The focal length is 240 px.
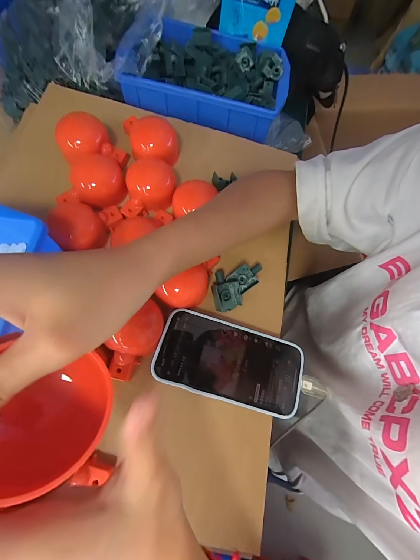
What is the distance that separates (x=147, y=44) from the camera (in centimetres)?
33.2

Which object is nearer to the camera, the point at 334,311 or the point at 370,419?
the point at 370,419

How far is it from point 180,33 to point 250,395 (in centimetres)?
53.9

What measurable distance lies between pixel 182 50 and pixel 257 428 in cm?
56.1

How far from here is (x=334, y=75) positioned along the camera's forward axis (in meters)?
0.467

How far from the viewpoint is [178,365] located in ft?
0.782

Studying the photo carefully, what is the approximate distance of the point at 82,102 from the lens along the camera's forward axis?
349 mm

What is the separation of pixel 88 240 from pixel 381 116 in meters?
0.755

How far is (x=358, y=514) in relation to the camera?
0.212 m

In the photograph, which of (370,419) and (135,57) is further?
(135,57)

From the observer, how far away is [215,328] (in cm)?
25.7

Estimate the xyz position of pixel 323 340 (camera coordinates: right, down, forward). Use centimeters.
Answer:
(15.1, 8.1, 31.8)

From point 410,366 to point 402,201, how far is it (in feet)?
0.441

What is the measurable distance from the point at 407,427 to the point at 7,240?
386mm

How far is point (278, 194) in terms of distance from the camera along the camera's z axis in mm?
258

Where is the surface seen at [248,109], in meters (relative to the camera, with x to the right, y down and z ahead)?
(0.054, -0.239, 0.343)

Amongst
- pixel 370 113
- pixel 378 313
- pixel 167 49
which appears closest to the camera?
pixel 378 313

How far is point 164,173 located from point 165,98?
142 mm

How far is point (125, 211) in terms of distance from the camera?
0.978ft

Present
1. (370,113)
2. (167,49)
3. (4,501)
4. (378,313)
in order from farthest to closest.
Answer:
1. (370,113)
2. (167,49)
3. (378,313)
4. (4,501)

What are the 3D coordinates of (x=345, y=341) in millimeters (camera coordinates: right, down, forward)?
(149, 69, 263)

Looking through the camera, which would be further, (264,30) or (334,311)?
(264,30)

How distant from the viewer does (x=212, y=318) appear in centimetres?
25.9
